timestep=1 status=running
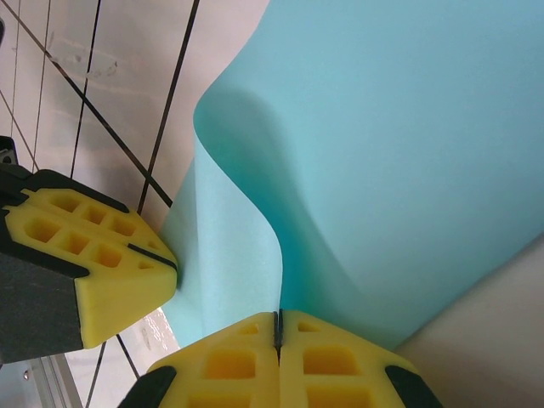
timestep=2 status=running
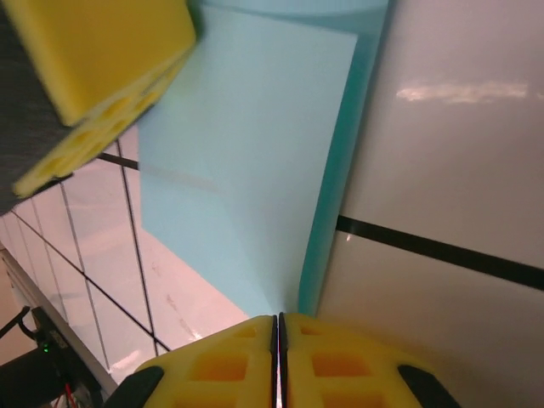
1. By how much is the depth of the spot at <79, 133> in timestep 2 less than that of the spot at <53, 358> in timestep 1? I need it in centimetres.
22 centimetres
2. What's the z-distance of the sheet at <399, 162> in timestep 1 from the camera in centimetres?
8 centimetres
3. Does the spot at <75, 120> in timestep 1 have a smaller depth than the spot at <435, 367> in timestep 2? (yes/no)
no
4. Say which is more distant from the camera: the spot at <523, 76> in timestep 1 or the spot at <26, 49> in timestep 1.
the spot at <26, 49> in timestep 1
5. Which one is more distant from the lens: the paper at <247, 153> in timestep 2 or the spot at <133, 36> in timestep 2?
the paper at <247, 153> in timestep 2
